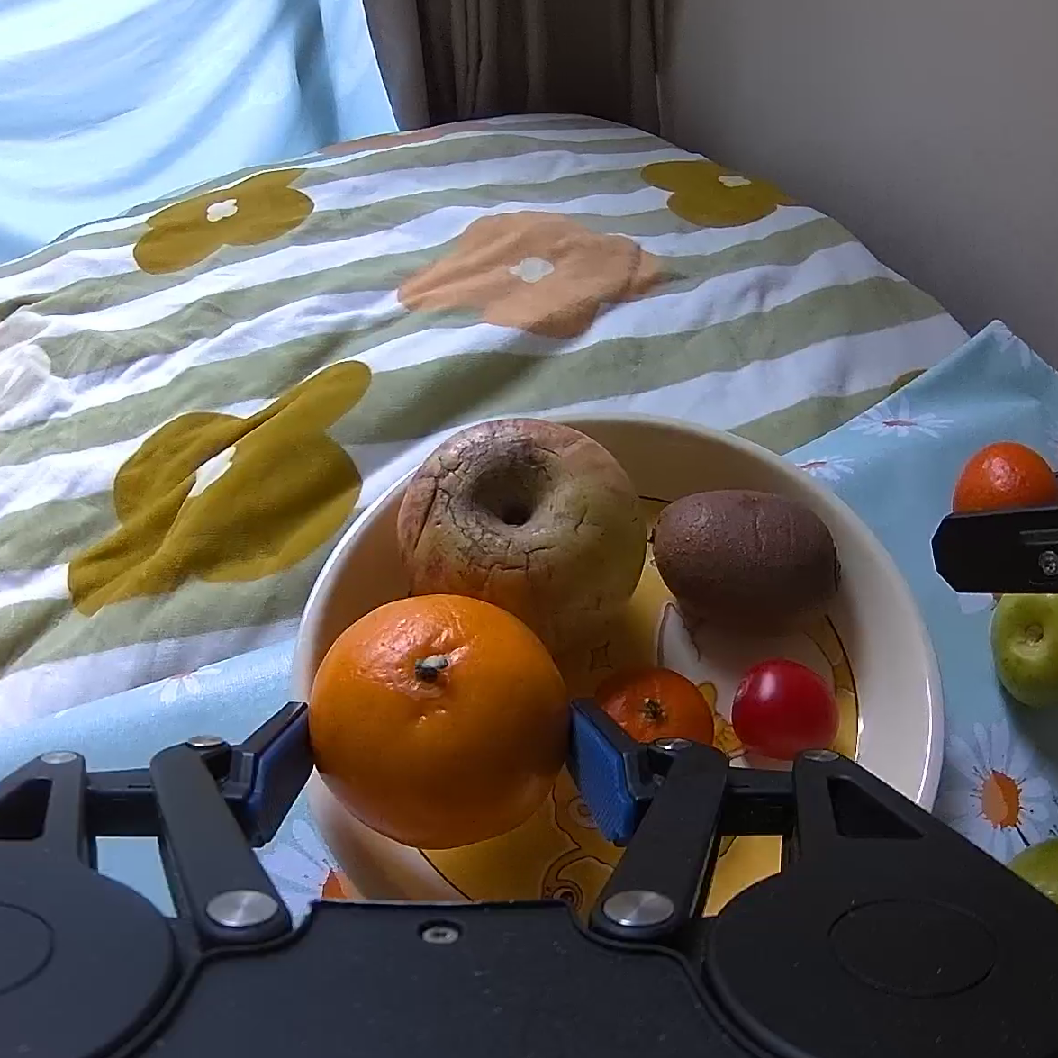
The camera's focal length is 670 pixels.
**If a fog effect that thickens with distance were added to this image, which of the large orange near (x=438, y=704) or the kiwi near (x=744, y=558) would look more washed out?**
The kiwi.

**Moving the kiwi near (x=744, y=558) away from the photo's centre by pulling: which side is the puller on, left or right?**
Right.

**If someone looked at this image through the back of the sheet, on which side of the kiwi near (x=744, y=558) would they see the large orange near (x=438, y=704), left or right?**
Right.

**If someone looked at this image through the back of the sheet, on which side of the red cherry tomato near (x=783, y=709) would they see the large orange near (x=438, y=704), left or right?**
Right.

**Compared with panning right, does panning the camera left carry more or less chance of the red cherry tomato near (x=783, y=709) blocking the middle of the view?**
Less.

